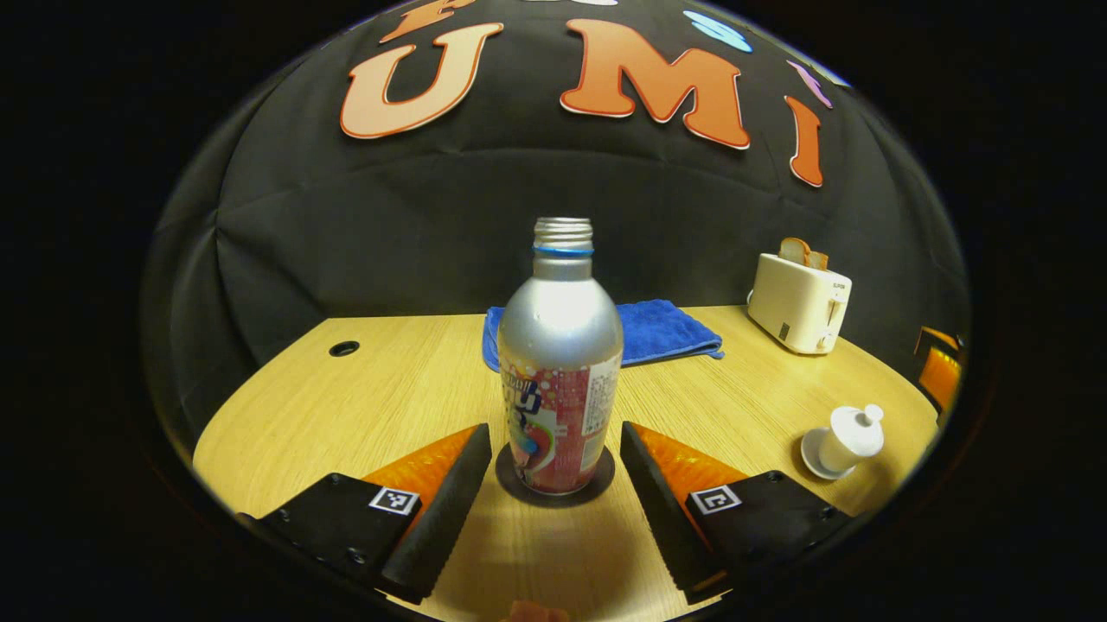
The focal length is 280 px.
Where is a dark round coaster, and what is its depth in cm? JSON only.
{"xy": [513, 485], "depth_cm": 14.0}
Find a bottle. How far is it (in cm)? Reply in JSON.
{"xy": [559, 338], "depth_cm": 9.3}
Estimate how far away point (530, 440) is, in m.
0.114
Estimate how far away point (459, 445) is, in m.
0.112
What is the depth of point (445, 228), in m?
0.330
